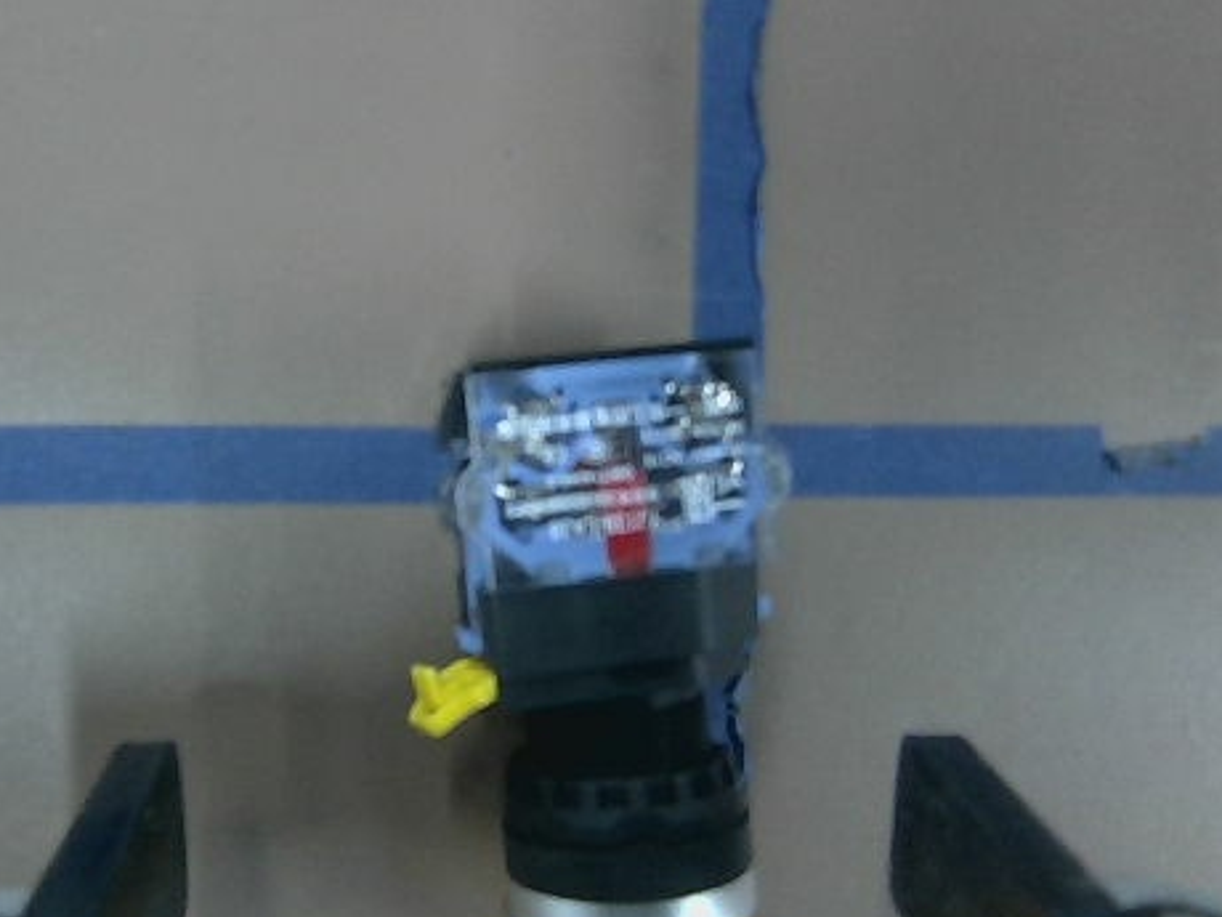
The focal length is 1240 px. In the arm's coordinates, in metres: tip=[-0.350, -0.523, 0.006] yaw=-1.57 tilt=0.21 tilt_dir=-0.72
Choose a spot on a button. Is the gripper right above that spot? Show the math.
Button: at (625, 697)
Where the gripper would land: (535, 781)
Error right in the image ≈ 0.007 m
Error up in the image ≈ 0.015 m
Image right, in the arm's axes = (cos(yaw), sin(yaw)) = (cos(-1.57), sin(-1.57)) = (0.001, -1.000)
Image up, in the arm's axes = (-sin(yaw), cos(yaw)) = (1.000, 0.001)
Move = error right × image right + error up × image up = 0.007 × (0.001, -1.000) + 0.015 × (1.000, 0.001) = (0.015, -0.007) m
Target = tip + move = (-0.350, -0.523) + (0.015, -0.007) = (-0.335, -0.530) m
Length of the move = √(0.015² + (-0.007)²) = 0.017 m
Lined up (within 0.02 m)? 0.017 < 0.02, so yes
